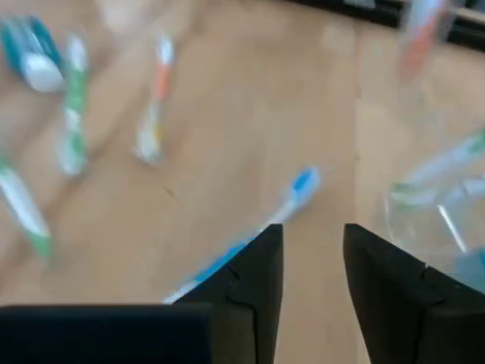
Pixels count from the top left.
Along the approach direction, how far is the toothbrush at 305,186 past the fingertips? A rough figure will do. around 11 cm
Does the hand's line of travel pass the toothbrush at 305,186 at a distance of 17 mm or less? no
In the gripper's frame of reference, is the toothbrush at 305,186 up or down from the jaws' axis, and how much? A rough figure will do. 3 cm down
